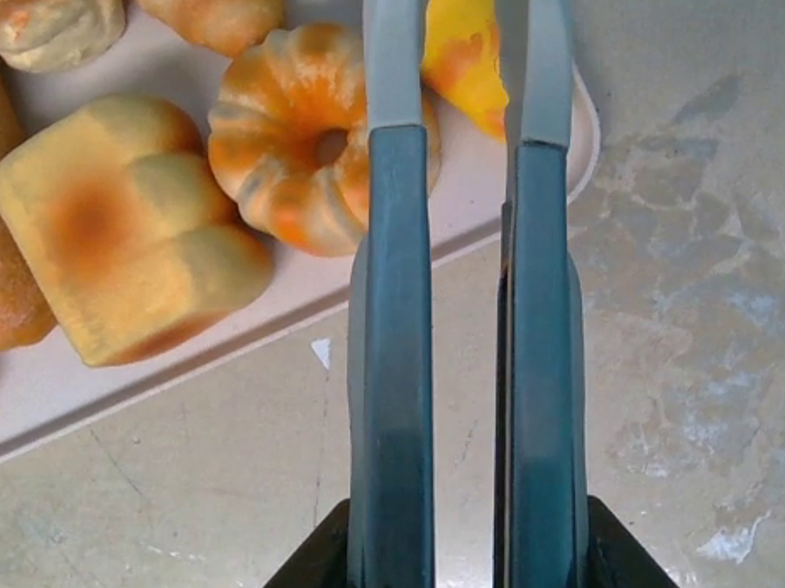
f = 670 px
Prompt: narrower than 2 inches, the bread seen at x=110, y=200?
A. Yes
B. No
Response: B.

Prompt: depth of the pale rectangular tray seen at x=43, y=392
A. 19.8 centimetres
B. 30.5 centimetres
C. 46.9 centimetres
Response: B.

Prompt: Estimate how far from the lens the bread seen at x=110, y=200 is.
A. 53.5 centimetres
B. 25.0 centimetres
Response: B.

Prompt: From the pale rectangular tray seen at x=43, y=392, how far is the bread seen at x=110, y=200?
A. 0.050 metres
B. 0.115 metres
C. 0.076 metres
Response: B.

